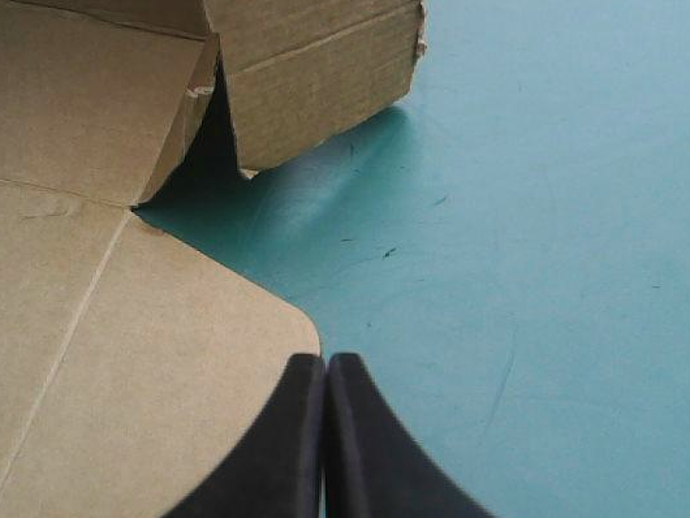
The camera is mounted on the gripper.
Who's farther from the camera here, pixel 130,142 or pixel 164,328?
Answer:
pixel 130,142
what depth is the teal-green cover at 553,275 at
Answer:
259 mm
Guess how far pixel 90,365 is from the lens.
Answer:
244 mm
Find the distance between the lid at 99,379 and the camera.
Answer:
241 mm
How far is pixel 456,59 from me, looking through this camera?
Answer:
308 mm
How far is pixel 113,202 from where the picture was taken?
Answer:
275 mm
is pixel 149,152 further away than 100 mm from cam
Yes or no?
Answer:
yes
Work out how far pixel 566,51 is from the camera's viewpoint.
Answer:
308 mm
